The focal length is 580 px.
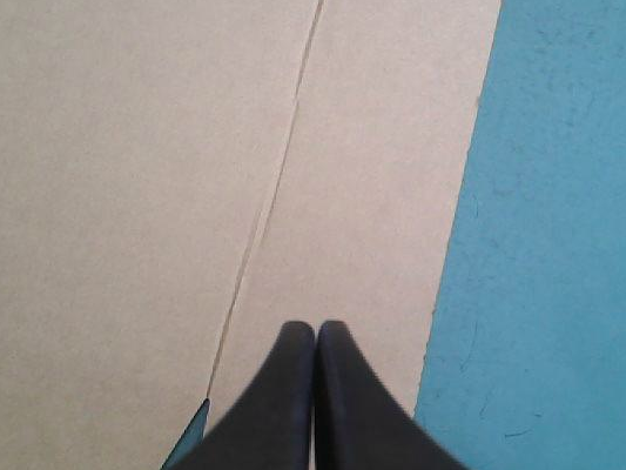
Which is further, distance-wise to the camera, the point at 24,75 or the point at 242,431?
the point at 24,75

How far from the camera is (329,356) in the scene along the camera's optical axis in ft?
0.334

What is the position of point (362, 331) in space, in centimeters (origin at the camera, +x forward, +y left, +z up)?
(25.6, -2.1, -4.2)

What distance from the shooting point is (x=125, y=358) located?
0.249m

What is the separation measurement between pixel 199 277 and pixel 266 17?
132mm

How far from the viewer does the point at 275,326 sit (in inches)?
9.99

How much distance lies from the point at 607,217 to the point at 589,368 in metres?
0.080

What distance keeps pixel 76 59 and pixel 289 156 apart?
4.40 inches

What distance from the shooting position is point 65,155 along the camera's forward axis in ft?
0.869

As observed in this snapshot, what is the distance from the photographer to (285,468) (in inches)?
2.79

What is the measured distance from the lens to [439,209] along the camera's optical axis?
0.271 metres

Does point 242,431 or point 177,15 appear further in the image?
point 177,15

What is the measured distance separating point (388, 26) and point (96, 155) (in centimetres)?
15.4

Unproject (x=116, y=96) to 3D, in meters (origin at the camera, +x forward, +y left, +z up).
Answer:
(0.271, 0.092, 0.065)

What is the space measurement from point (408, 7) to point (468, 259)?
5.08 inches

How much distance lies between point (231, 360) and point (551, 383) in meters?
0.151

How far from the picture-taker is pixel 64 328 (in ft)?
0.821

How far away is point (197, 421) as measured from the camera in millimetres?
243

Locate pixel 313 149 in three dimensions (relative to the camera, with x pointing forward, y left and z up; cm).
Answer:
(27.1, 0.0, 4.0)

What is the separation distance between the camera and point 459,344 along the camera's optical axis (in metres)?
0.274

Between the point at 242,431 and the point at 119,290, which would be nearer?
the point at 242,431
